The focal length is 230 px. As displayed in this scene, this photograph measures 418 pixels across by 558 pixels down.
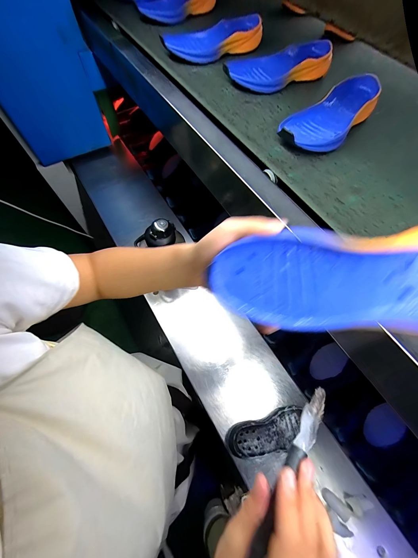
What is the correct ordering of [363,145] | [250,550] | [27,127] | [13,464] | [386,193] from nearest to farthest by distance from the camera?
[13,464]
[250,550]
[386,193]
[363,145]
[27,127]

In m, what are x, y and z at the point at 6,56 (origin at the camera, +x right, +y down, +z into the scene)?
(-0.432, -0.473, 0.483)

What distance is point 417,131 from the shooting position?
429 millimetres

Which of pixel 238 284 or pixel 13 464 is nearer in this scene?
pixel 13 464

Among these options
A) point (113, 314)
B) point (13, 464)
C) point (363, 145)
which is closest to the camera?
point (13, 464)

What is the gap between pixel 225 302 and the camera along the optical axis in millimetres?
233

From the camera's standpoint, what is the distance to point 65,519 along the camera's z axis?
146mm

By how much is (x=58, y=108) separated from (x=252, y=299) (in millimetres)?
832

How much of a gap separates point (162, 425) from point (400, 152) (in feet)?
1.910

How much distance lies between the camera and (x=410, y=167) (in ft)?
1.245

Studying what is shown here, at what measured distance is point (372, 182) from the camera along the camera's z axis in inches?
14.29

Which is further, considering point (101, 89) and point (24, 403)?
point (101, 89)

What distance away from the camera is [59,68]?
51.4 cm

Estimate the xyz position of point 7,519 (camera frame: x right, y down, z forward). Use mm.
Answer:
(-118, 140, 132)

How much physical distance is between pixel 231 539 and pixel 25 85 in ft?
3.027

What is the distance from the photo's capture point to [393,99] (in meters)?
0.485

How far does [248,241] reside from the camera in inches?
8.56

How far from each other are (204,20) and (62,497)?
110.1 cm

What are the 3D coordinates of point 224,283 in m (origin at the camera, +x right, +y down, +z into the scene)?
(0.015, 0.004, 0.229)

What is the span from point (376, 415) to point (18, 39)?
1.144 m

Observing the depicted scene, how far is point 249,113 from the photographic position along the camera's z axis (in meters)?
0.441

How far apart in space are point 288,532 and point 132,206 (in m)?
0.956

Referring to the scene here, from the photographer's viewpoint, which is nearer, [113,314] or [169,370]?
[169,370]
